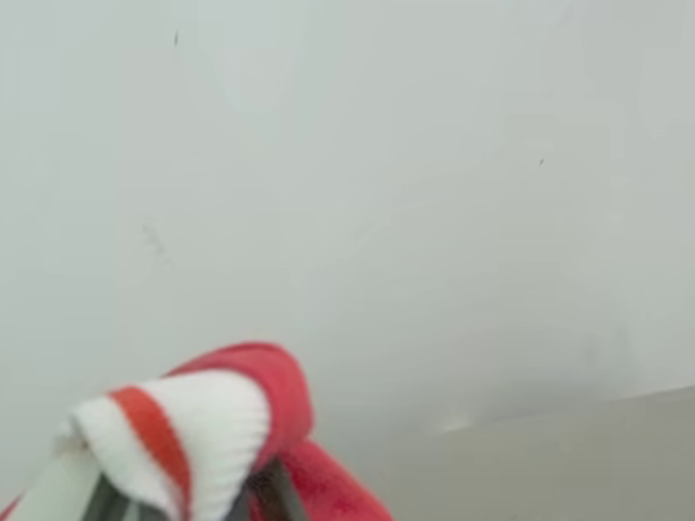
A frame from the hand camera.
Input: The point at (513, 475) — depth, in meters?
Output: around 0.701 meters
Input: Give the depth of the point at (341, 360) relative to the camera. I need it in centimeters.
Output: around 98.2 centimeters
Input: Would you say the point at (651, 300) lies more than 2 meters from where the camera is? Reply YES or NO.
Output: NO
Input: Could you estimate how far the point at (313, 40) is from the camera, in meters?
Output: around 0.784 meters
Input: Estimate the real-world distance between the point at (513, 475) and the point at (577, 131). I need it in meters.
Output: around 0.560 meters
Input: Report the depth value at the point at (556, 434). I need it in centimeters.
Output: around 80.9 centimeters
